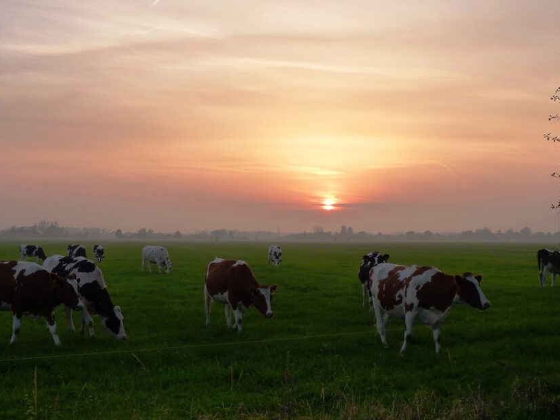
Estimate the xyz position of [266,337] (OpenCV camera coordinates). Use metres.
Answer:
(-0.42, 3.80, 15.70)

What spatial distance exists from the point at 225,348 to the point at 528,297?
16334 mm

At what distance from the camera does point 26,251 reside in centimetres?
5605

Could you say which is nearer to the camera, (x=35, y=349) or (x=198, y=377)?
(x=198, y=377)

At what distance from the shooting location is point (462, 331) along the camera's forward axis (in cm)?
1649

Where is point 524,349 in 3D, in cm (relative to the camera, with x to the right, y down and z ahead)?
(652, 374, 1427)

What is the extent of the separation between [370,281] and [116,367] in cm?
799

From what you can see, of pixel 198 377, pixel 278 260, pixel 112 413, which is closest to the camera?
pixel 112 413

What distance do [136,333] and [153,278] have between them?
59.9 feet

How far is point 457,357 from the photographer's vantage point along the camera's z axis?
1338 cm

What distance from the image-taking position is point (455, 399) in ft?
32.2

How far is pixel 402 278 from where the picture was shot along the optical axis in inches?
576

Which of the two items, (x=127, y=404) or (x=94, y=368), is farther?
(x=94, y=368)

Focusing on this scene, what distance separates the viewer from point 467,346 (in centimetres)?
1463

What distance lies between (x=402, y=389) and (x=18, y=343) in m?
10.6

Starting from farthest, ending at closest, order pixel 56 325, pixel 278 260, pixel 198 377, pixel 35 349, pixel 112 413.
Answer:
pixel 278 260 > pixel 56 325 > pixel 35 349 > pixel 198 377 > pixel 112 413

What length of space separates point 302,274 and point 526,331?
22.8 m

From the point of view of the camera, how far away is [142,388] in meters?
11.0

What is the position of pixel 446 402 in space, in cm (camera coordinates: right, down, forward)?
(317, 368, 1014)

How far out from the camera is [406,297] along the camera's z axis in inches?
554

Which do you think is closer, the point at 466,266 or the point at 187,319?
the point at 187,319

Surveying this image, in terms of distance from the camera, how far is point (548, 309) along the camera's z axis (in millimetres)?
20442

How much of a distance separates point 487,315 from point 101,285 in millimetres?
13694
